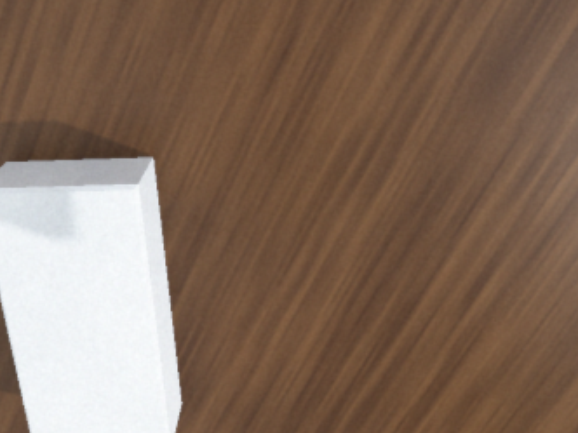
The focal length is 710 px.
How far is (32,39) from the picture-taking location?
198mm

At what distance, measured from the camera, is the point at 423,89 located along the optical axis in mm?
203

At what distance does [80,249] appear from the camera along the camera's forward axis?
198 mm

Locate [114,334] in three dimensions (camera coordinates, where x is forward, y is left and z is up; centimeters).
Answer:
(20.9, 5.2, -3.5)

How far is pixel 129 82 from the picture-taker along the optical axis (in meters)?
0.203

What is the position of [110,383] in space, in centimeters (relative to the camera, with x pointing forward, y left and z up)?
(21.7, 5.5, -5.1)

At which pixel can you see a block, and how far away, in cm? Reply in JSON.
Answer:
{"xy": [86, 299], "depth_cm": 20.5}

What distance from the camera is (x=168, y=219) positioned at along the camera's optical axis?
0.221 meters

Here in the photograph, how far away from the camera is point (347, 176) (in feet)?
0.702

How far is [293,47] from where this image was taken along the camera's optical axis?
198 mm

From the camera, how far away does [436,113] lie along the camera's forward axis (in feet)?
0.675
